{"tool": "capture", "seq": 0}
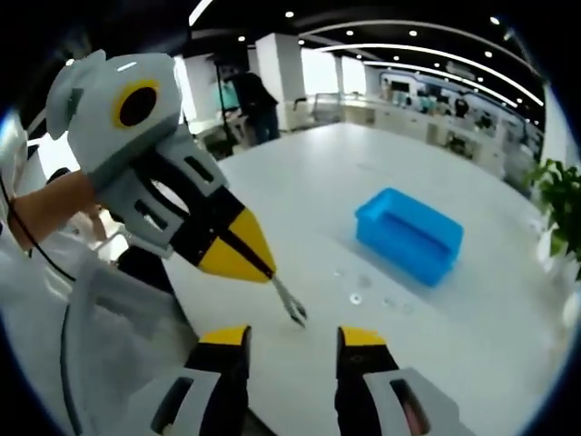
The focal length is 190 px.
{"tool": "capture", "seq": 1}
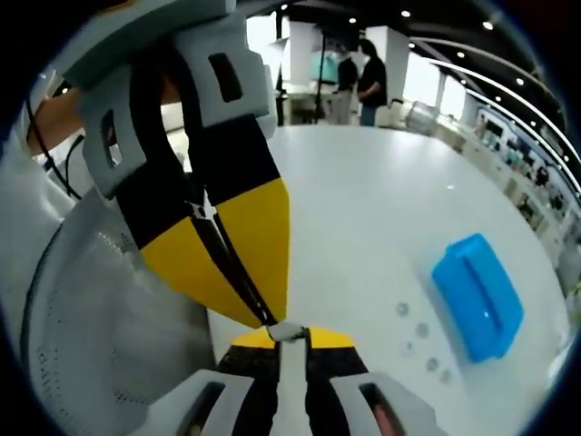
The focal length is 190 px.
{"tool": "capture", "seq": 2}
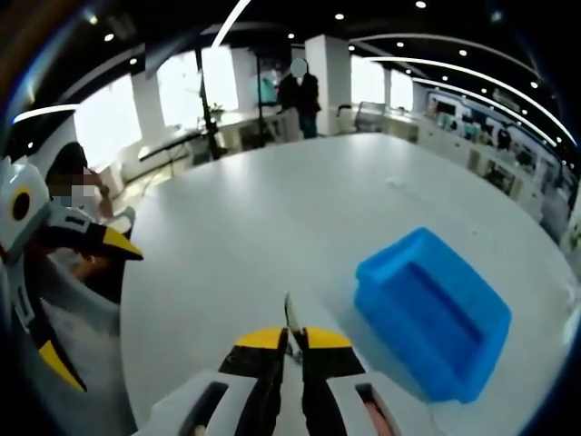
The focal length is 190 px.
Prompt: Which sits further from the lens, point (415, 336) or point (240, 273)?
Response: point (240, 273)

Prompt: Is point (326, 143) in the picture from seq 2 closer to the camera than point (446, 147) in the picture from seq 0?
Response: yep

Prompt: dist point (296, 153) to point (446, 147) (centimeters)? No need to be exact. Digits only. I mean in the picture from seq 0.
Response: 401

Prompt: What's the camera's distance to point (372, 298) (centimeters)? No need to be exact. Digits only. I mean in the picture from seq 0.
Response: 23

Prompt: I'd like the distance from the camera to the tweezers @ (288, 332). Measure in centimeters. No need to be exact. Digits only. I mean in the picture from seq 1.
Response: 9

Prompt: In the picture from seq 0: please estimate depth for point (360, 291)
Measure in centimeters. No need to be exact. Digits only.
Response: 24

